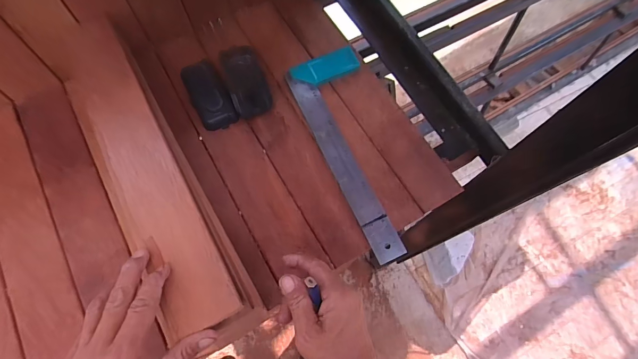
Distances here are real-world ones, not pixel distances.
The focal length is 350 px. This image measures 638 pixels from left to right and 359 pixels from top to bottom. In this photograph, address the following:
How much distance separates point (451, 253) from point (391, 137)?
82.7cm

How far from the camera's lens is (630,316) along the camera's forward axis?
47.61 inches

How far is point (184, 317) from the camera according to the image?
1.032 ft

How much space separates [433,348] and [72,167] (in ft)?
3.67

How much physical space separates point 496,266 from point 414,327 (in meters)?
0.37

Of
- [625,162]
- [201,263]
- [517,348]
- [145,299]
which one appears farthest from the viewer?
[625,162]

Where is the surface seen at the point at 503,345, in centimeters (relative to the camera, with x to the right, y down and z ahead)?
(61.2, 55.1, 116.8)

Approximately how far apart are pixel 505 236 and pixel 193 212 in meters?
1.24

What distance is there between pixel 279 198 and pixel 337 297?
7.10 inches

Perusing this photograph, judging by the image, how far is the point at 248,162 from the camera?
0.47 metres

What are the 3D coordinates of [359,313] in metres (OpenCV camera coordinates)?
(0.035, 0.117, 0.306)

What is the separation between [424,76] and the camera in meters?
0.51

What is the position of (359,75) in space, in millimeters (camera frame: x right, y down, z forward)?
(59, -153, 516)

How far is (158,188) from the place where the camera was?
1.192 feet

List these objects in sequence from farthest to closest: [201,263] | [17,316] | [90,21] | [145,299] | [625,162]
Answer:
[625,162]
[90,21]
[17,316]
[201,263]
[145,299]

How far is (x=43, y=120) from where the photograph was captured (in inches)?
18.93

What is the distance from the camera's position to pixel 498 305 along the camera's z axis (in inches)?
47.76

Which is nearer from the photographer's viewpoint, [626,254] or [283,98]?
[283,98]

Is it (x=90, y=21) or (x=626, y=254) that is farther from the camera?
(x=626, y=254)

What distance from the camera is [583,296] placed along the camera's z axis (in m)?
1.23

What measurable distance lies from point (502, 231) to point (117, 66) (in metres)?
1.30

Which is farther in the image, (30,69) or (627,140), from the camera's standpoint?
(30,69)

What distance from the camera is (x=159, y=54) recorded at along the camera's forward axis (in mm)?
524
